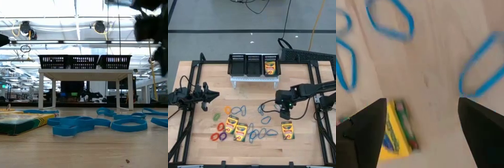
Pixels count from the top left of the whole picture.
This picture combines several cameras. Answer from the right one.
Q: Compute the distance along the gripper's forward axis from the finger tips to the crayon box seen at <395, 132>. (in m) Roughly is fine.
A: 0.08
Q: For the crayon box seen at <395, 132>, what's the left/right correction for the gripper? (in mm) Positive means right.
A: -25
